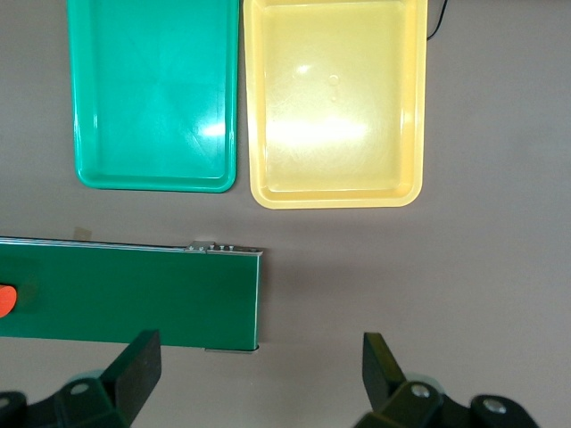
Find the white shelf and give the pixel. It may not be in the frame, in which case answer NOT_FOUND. NOT_FOUND
Point to a dark-green conveyor belt. It may not be in the frame, in which case answer NOT_FOUND. (x=135, y=294)
how far away is the spot at pixel (x=447, y=300) from the spot at pixel (x=210, y=144) Approximately 47.2 centimetres.
Locate the yellow tray with one point. It may not be in the frame, in which case answer NOT_FOUND. (x=335, y=102)
